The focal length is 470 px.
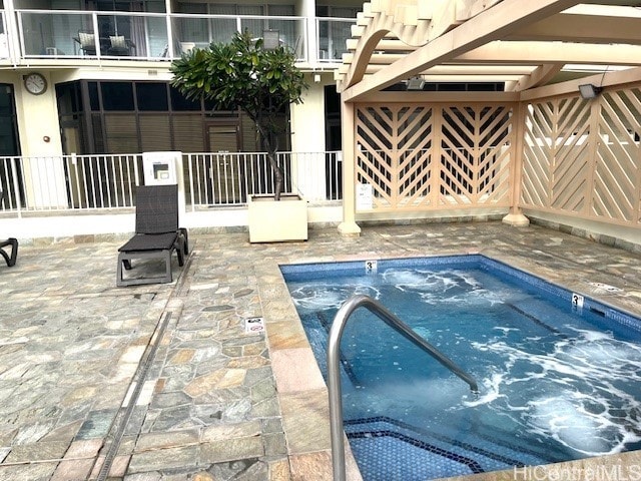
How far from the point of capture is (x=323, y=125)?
12062 millimetres

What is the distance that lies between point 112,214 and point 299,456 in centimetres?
760

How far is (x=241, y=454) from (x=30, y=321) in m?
3.21

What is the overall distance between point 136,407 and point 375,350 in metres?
2.32

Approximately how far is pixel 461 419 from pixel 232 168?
737 centimetres

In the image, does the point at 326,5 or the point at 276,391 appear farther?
the point at 326,5

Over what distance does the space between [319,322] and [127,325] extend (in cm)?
199

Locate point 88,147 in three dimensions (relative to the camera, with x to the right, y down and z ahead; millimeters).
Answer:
(-5610, -2242, 11320)

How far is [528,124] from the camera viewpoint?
9.07 m

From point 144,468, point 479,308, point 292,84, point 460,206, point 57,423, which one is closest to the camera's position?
point 144,468

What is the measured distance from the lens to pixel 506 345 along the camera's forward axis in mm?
4613

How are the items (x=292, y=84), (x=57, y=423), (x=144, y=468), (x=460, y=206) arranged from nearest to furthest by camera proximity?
(x=144, y=468)
(x=57, y=423)
(x=292, y=84)
(x=460, y=206)

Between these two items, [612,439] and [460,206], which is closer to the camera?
[612,439]

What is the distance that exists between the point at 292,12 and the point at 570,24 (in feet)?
34.0

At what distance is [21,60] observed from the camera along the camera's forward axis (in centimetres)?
1016

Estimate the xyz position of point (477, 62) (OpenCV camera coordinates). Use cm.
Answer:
(188, -213, 562)

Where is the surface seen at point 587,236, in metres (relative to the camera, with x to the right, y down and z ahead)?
(4.56, -0.06, 7.99)

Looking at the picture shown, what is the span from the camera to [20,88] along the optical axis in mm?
11141

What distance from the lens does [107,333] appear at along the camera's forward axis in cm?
421

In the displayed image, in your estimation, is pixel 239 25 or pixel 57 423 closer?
pixel 57 423

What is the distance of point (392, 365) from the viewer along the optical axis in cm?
422

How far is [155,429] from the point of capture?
2.72 m

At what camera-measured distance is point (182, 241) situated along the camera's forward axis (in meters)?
6.72
